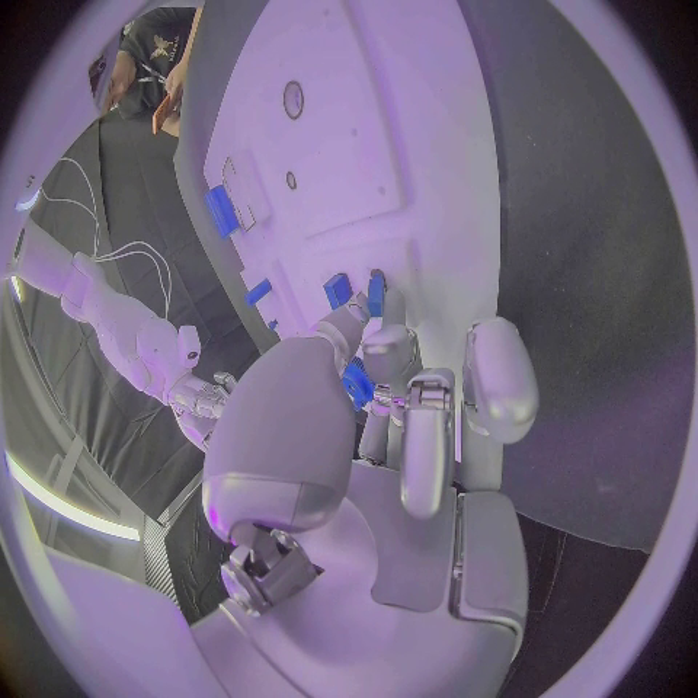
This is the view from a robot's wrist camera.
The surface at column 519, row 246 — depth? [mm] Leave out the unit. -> 74
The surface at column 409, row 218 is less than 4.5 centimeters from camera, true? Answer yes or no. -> no
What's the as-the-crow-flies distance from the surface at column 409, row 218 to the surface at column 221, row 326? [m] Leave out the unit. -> 1.158
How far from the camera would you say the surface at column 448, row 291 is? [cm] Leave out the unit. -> 11.2
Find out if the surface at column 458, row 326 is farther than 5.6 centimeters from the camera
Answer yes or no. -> yes
